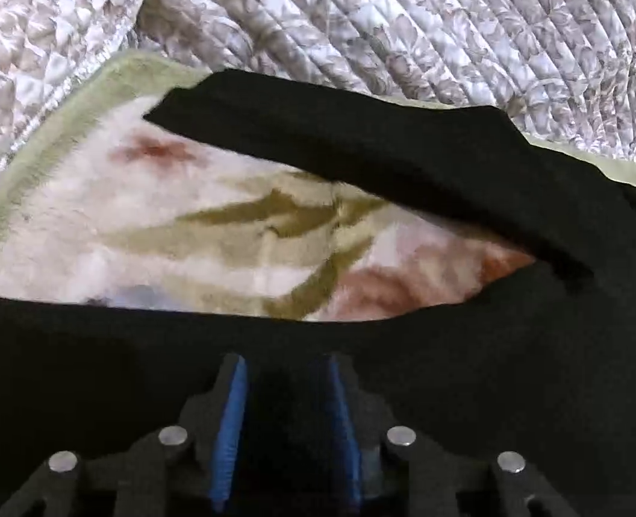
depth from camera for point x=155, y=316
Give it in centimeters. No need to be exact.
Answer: 14 centimeters
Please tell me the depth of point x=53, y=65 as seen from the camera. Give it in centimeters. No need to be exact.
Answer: 22 centimeters
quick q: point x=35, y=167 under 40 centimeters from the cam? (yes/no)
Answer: yes
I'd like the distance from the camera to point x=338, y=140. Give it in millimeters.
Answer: 254 millimeters
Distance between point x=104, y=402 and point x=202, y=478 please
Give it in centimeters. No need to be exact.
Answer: 7 centimeters
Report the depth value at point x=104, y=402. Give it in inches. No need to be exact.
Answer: 4 inches
